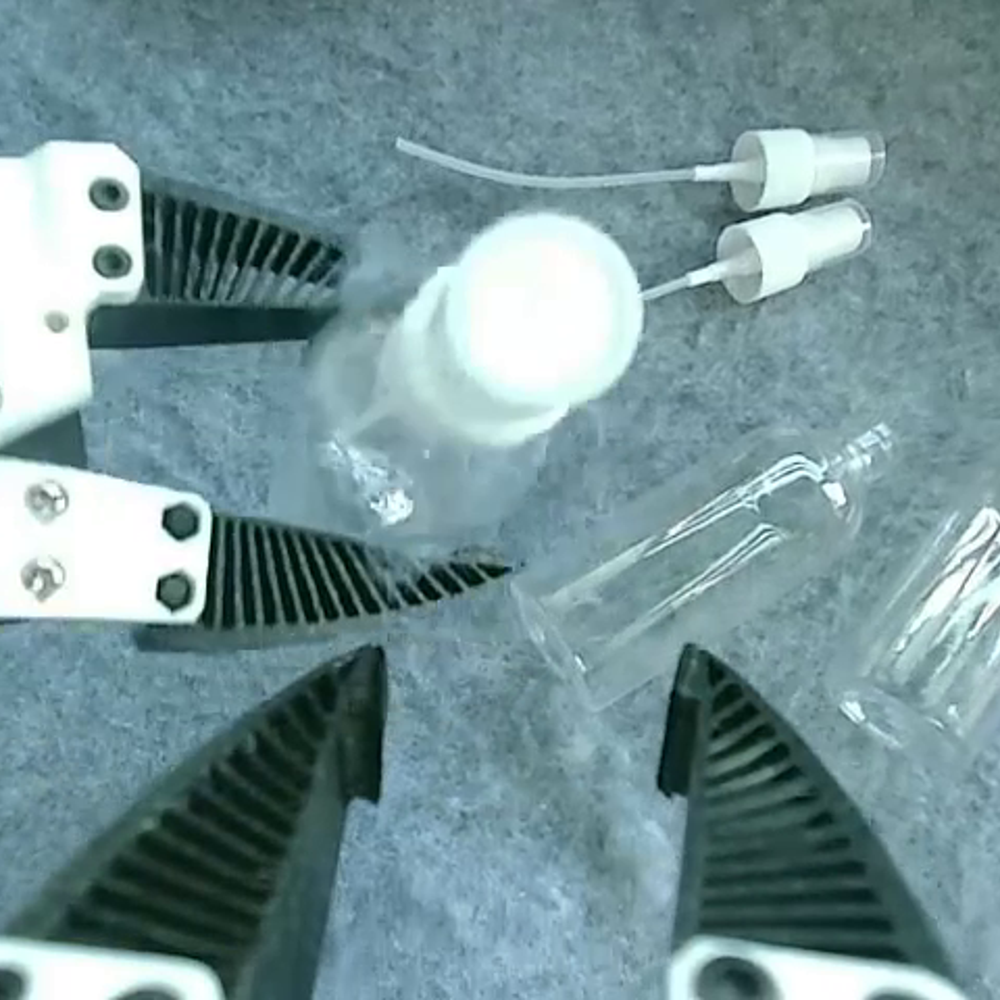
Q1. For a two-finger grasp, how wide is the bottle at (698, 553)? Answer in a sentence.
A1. The estimated width of the bottle at (698, 553) is 4.4 centimeters.

